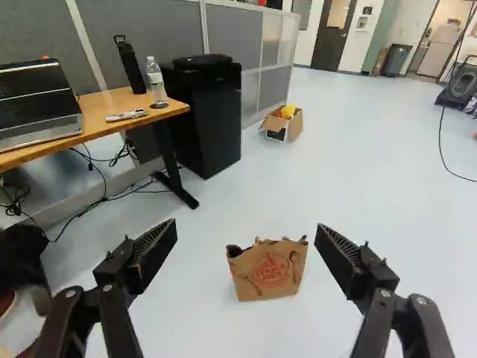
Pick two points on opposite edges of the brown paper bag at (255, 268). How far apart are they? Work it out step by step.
Actual span ~ 34.2 cm
Edges: (230, 270), (304, 265)
Span in the image = sqrt((304 - 230)**2 + (270 - 265)**2) = 74 px
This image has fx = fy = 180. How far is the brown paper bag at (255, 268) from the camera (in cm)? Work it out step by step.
Depth = focal length * actual span / span in the image = 180 * 34.2 / 74 = 83.2 cm
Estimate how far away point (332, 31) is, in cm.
563.9
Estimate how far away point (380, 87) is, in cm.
436.9
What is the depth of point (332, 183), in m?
1.544
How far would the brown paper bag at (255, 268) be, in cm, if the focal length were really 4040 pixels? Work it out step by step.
Depth = focal length * actual span / span in the image = 4040 * 34.2 / 74 = 1867.1 cm
